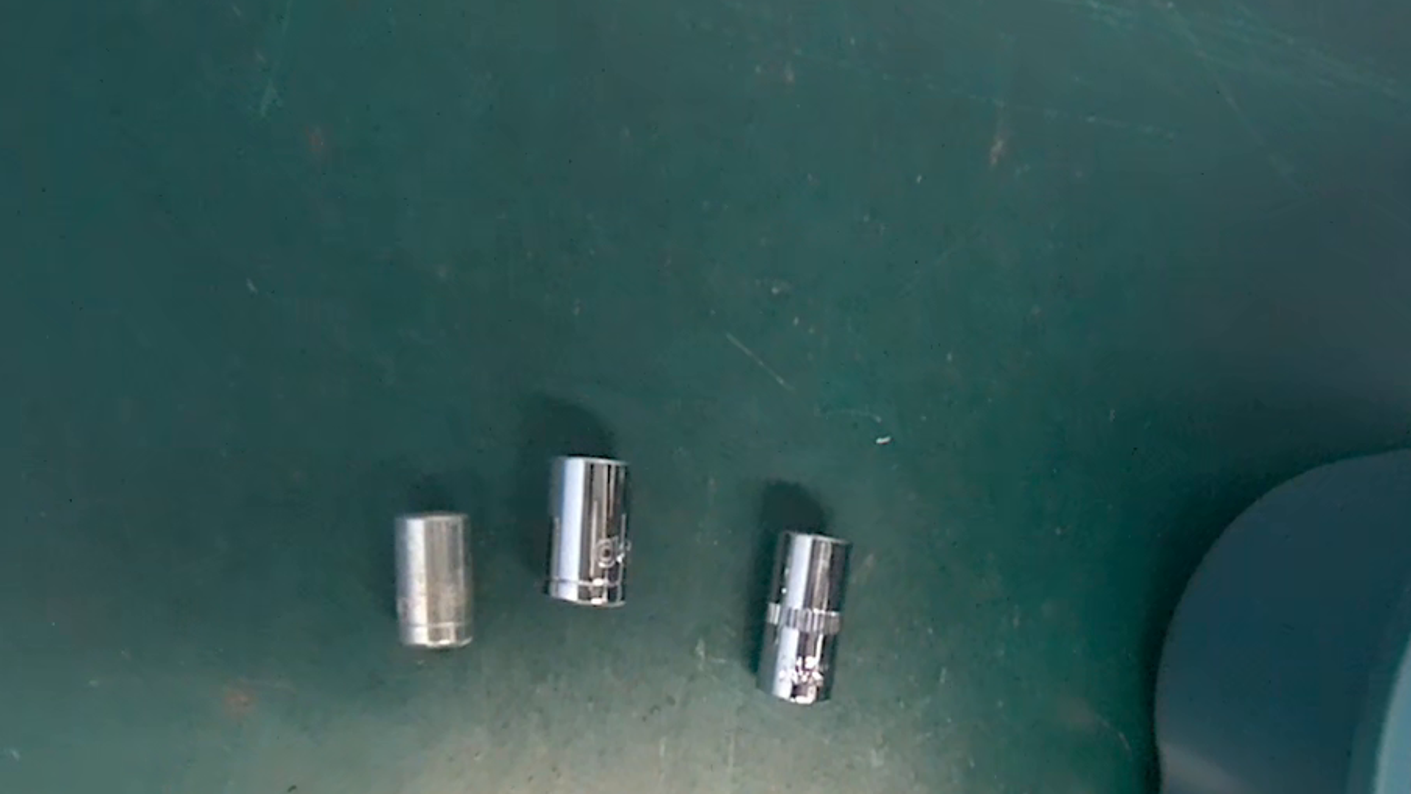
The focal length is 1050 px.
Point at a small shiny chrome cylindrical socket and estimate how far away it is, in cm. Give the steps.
Position in the image: (808, 579)
Edges: (787, 700), (818, 535)
Size in the image = √((818 − 787)² + (700 − 535)²) = 168 px
Real size ≈ 2.5 cm
Distance from the camera = focal length × real size ÷ size in the image = 1050 × 2.5 ÷ 168 = 15.6 cm
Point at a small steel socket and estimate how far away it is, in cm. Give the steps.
Position in the image: (434, 540)
Edges: (431, 513), (435, 649)
Size in the image = √((435 − 431)² + (649 − 513)²) = 136 px
Real size ≈ 1.9 cm
Distance from the camera = focal length × real size ÷ size in the image = 1050 × 1.9 ÷ 136 = 14.7 cm
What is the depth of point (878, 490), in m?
0.176
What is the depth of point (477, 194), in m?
0.158
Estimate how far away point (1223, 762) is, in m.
0.161
